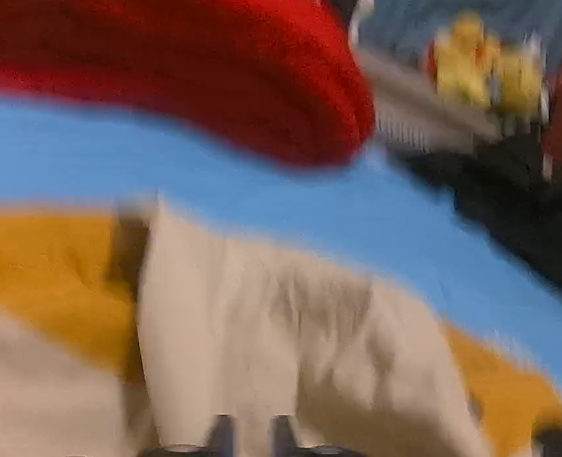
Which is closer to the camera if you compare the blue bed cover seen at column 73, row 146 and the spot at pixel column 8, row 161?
The spot at pixel column 8, row 161, it seems.

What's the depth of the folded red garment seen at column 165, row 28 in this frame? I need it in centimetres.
That's 52.0 cm.

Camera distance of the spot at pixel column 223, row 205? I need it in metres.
Its depth is about 0.538 m.

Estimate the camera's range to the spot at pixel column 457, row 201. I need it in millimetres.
Approximately 916 mm.

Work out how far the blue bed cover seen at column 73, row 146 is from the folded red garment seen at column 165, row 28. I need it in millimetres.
Close to 167 mm.

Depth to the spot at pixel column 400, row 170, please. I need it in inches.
Approximately 37.3 in.

